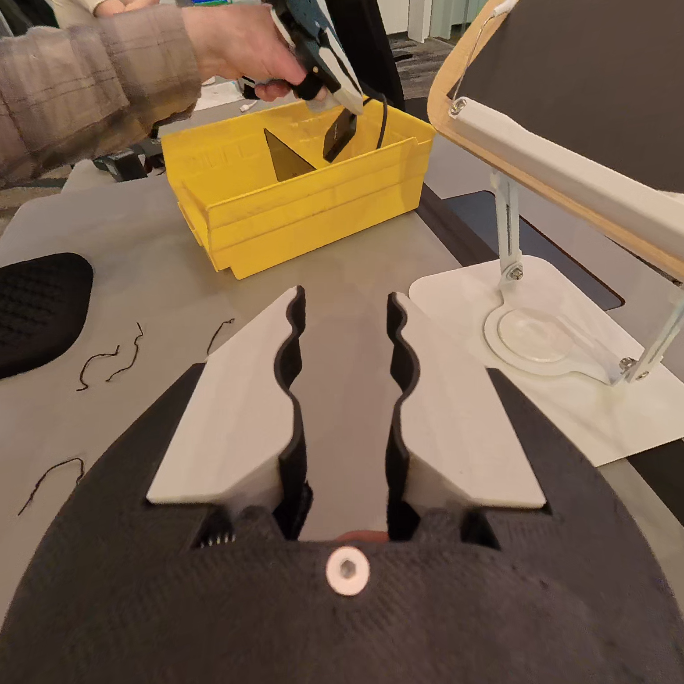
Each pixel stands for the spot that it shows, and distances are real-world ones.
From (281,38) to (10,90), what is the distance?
10.22 inches

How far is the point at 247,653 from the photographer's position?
0.145 feet

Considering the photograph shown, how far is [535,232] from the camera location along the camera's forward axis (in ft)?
1.42

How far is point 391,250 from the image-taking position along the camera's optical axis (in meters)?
0.43

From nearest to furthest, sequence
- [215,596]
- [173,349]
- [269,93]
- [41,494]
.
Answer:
[215,596] < [41,494] < [173,349] < [269,93]

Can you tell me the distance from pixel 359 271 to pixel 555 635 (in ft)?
1.26

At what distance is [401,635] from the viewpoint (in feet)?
0.15

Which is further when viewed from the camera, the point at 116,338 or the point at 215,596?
the point at 116,338

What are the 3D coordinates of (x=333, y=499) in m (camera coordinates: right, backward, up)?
(-0.006, -0.253, -0.109)

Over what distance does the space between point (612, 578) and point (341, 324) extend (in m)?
0.31

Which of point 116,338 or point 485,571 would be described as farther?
point 116,338

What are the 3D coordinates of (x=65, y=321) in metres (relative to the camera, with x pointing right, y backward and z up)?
(-0.285, -0.370, 0.023)

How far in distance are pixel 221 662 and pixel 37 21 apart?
8.866 ft

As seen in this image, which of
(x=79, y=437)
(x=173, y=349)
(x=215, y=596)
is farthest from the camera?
(x=173, y=349)

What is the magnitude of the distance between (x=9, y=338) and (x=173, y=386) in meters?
0.39

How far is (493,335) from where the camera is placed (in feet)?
1.06

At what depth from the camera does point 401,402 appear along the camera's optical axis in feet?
0.29

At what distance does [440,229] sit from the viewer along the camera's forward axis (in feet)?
1.47

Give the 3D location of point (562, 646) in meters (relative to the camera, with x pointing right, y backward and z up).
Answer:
(0.027, -0.044, -0.037)

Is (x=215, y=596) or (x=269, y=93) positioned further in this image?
(x=269, y=93)

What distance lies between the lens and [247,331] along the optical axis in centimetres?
10.7

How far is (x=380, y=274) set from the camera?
40.1 centimetres
